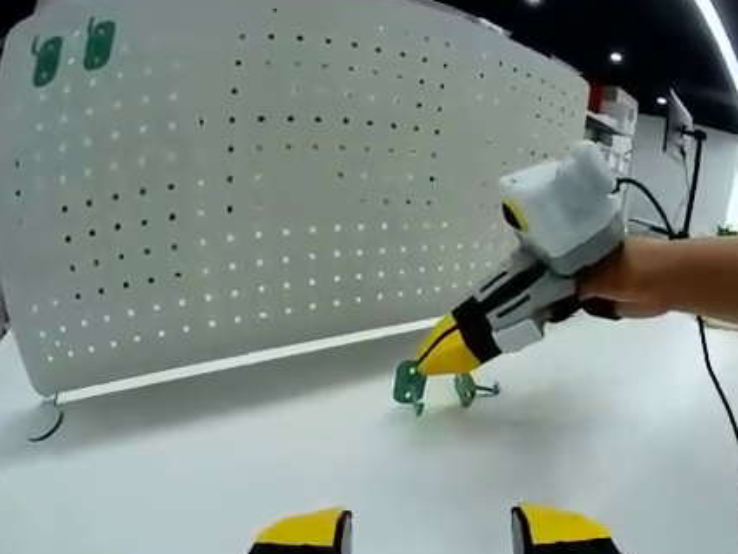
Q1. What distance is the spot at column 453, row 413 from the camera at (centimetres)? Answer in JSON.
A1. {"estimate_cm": 28.6}

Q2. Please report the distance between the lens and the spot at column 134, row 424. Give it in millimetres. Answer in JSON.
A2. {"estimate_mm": 252}

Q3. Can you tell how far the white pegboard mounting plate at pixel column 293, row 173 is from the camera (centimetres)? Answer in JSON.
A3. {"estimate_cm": 31.7}

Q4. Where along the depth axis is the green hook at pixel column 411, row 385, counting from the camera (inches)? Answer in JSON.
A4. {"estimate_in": 11.0}

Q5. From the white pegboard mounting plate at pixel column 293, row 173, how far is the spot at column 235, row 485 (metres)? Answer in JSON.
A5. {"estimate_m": 0.254}

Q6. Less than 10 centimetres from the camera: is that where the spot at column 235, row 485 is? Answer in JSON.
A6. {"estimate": false}

